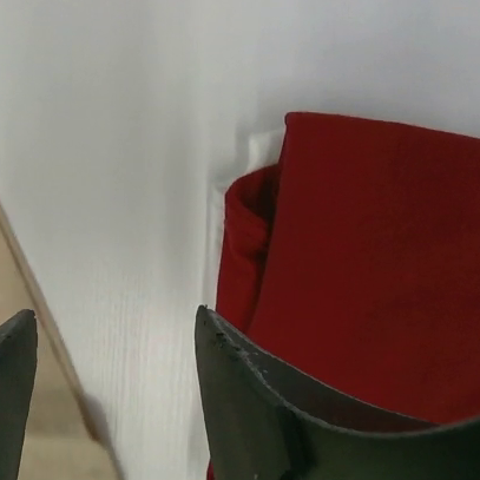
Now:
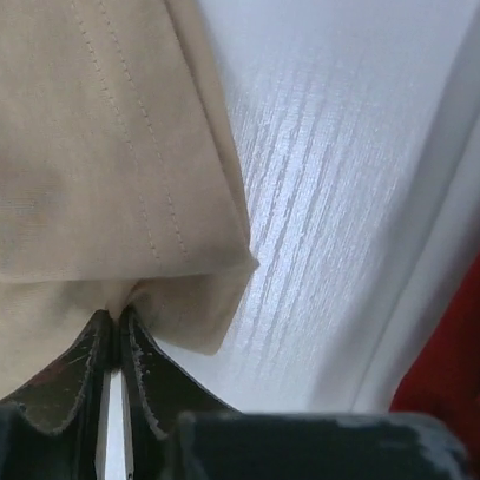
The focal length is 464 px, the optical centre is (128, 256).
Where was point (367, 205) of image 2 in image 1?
[183, 347]
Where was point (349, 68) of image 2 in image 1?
[160, 293]
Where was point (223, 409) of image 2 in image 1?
on the gripper
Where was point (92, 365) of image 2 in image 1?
on the gripper
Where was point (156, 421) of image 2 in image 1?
on the gripper
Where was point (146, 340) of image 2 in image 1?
on the gripper
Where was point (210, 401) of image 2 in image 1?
on the gripper
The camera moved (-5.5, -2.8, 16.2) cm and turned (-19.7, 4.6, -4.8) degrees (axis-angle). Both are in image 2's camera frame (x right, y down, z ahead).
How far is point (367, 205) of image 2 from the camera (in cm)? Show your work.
Match in image 1: (183, 347)
Lens distortion: small
With the camera's turn undone = (183, 347) rotated by (19.7, -4.6, 4.8) degrees = (144, 189)
Disparity in x = 144 - 367 = -223 px
Pixels from centre = 144 - 128 = 16 px
Depth = (focal length * move right - pixels from centre * move ahead) / disparity = (464 * (-5.5) - 16 * 16.2) / (-223) = (-2552 - 259.2) / (-223) = -2811.2 / (-223) = 12.6 cm
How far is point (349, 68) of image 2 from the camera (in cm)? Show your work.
Match in image 1: (160, 293)
Lens distortion: small
With the camera's turn undone = (160, 293) rotated by (19.7, -4.6, 4.8) degrees = (126, 132)
Disparity in x = 126 - 349 = -223 px
Pixels from centre = 126 - 128 = -2 px
Depth = (focal length * move right - pixels from centre * move ahead) / disparity = (464 * (-5.5) - (-2) * 16.2) / (-223) = (-2552 - (-32.4)) / (-223) = -2519.6 / (-223) = 11.3 cm
